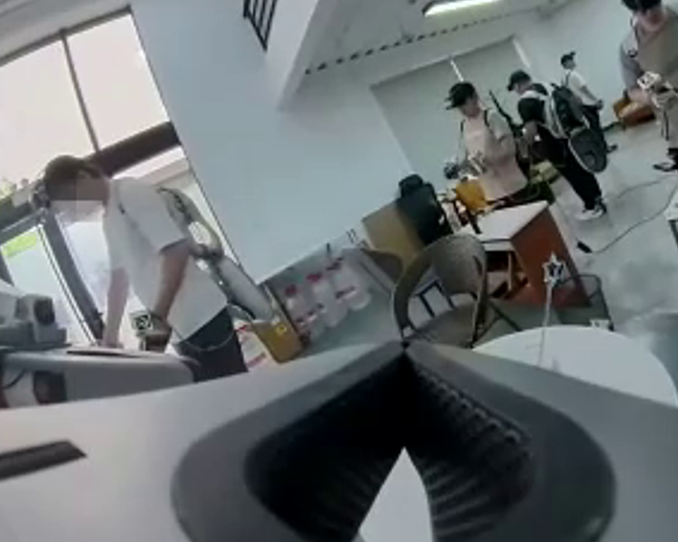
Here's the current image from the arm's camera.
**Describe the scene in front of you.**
You are looking at a tilted view of a bright room with pale walls, a grey floor and several people standing around, some wearing caps. There are tables, a rounded-back chair and various items along the wall, with tall windows on the left. Your grey and black gripper fills the bottom of the view.

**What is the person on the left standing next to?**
The person on the left is standing next to the large windows.

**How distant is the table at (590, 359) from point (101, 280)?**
4.75m

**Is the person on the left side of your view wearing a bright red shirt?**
No, the shirt that person is wearing is white.

